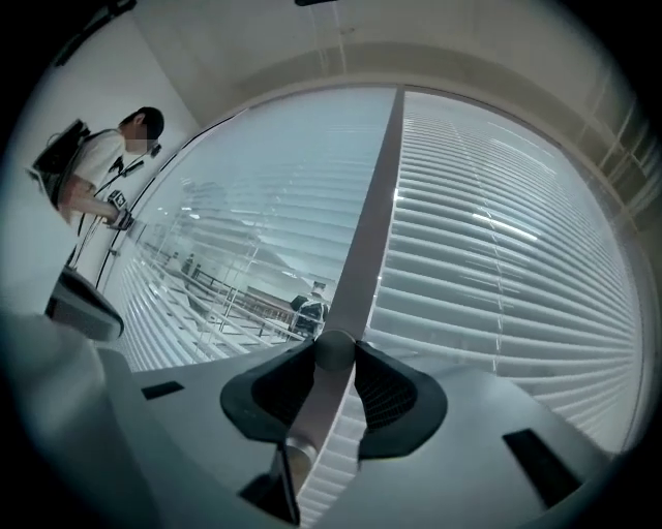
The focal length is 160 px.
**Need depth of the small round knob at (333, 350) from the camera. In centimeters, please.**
about 10.8 centimeters

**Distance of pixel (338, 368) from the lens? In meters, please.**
about 0.105 meters

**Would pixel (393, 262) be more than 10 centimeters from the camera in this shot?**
yes

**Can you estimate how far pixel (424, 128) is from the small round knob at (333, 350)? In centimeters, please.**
about 43.7 centimeters

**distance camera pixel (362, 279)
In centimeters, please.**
about 13.8 centimeters

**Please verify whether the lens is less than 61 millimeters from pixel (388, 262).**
no

